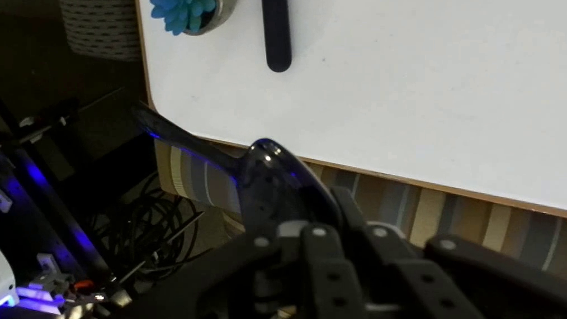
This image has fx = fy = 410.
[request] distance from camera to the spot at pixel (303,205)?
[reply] 15.9 cm
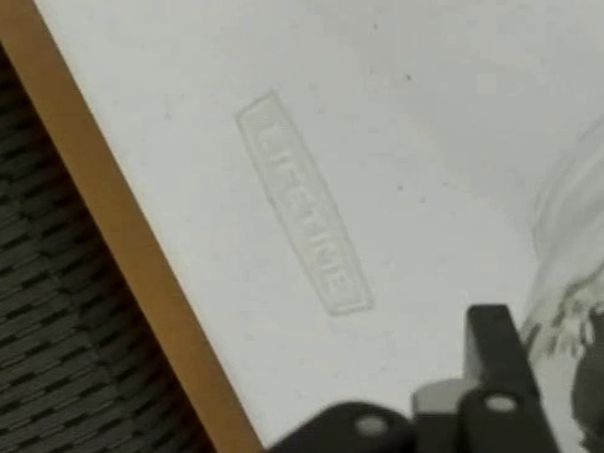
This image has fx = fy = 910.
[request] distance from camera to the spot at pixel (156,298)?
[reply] 35.2 cm
